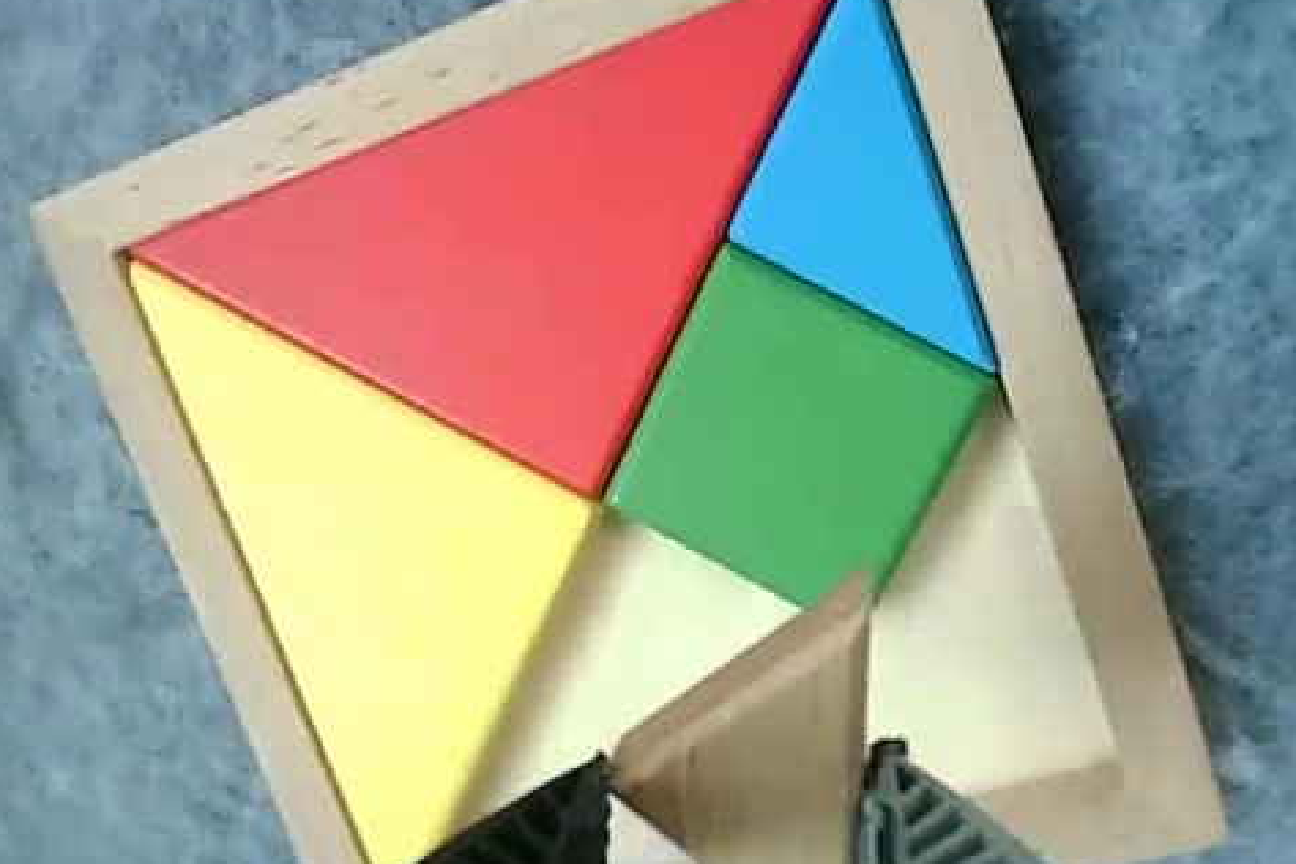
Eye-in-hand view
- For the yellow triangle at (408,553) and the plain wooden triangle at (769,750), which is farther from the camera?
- the yellow triangle
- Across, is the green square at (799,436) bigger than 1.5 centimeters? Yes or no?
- yes
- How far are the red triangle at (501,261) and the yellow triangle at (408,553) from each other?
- 4.1 centimeters
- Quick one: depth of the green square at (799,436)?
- 14.5 centimeters
